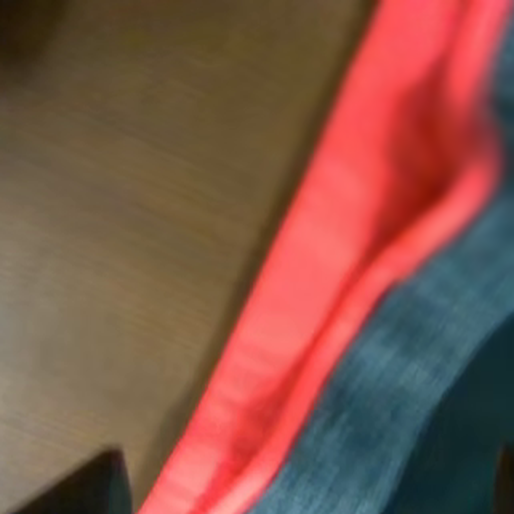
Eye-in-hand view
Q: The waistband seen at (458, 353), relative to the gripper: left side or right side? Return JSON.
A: {"estimate": "right"}
